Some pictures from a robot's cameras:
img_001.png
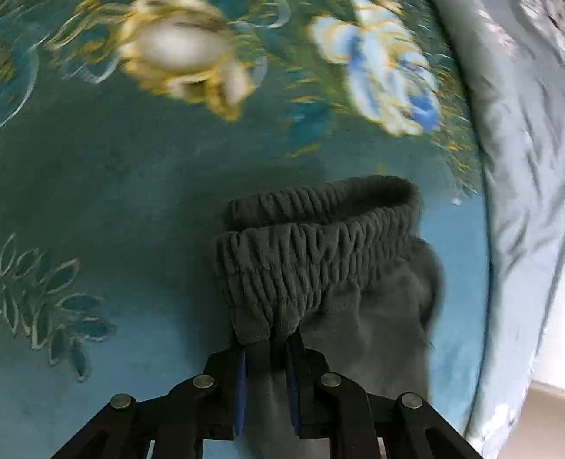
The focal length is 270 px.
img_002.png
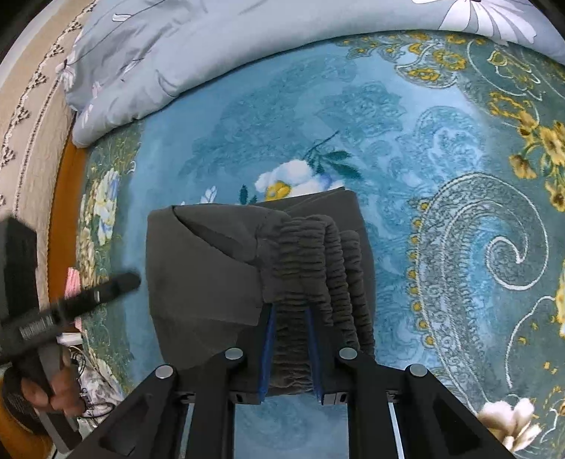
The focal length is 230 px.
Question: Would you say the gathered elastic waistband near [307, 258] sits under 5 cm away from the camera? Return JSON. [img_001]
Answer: {"value": false}

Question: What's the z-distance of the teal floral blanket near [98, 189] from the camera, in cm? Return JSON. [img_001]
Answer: {"value_cm": 13.1}

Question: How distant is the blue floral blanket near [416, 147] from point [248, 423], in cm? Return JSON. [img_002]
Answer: {"value_cm": 38.4}

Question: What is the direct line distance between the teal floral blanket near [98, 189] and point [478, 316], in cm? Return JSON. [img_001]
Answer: {"value_cm": 49.0}

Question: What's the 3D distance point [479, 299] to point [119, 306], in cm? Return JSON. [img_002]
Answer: {"value_cm": 63.1}

